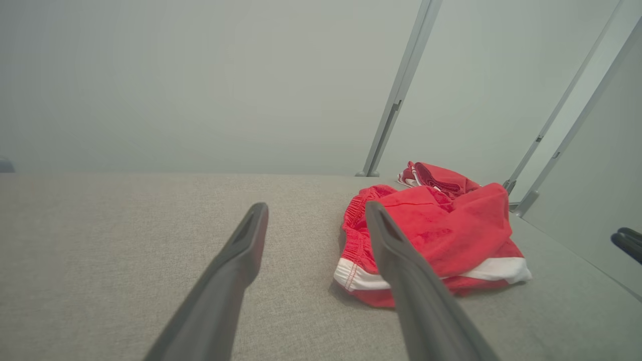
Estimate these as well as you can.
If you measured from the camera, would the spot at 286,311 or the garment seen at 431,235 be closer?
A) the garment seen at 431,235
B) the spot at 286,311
B) the spot at 286,311
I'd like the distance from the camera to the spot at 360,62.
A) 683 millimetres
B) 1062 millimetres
A) 683 millimetres
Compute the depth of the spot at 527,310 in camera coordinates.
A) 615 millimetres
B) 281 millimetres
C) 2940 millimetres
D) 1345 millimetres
B) 281 millimetres
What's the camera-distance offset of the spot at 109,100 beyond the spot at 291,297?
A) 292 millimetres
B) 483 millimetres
A) 292 millimetres
